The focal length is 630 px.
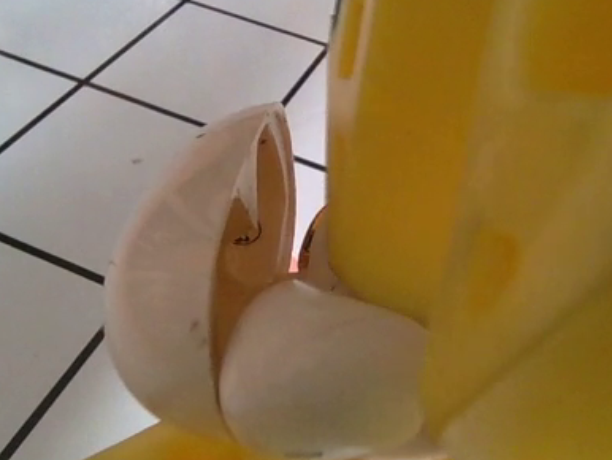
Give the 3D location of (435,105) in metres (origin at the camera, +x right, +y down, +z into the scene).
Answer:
(0.012, -0.011, 0.056)

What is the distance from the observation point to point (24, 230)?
0.273 metres

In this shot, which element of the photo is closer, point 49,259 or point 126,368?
point 126,368

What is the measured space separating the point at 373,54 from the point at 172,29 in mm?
346

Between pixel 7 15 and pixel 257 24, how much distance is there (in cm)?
14.5

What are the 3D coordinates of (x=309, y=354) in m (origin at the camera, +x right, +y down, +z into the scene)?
(0.000, 0.011, 0.055)

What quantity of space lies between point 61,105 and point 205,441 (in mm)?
293

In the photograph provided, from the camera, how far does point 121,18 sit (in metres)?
0.380

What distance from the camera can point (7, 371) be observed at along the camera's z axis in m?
0.233

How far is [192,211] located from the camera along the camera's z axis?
6.1 centimetres

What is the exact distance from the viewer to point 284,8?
40.0 cm

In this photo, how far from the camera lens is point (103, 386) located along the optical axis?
230 millimetres

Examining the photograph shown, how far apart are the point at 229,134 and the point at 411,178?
2.4 cm

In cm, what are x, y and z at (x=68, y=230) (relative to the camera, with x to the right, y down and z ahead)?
(-9.9, 0.0, 27.4)

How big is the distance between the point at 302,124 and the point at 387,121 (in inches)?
10.73

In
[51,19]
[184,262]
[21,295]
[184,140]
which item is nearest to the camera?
[184,262]

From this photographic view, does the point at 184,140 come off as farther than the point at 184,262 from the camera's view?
Yes

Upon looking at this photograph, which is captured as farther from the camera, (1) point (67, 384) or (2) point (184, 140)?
(2) point (184, 140)

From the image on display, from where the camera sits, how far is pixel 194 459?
0.069m

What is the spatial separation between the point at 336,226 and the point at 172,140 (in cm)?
26.0

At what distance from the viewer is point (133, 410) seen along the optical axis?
225mm

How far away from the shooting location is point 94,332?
0.244 meters

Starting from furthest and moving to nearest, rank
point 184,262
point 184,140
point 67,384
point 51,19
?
1. point 51,19
2. point 184,140
3. point 67,384
4. point 184,262
